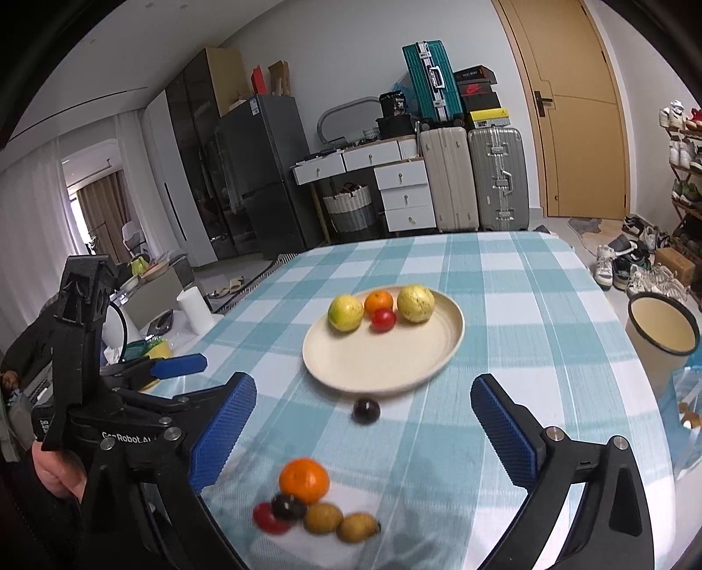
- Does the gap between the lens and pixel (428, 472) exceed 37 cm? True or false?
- false
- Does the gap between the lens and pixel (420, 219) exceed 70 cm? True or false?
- true
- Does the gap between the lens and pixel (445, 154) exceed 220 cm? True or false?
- false
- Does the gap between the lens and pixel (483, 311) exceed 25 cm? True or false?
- true
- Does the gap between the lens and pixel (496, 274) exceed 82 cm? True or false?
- false
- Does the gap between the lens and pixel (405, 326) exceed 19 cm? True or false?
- true
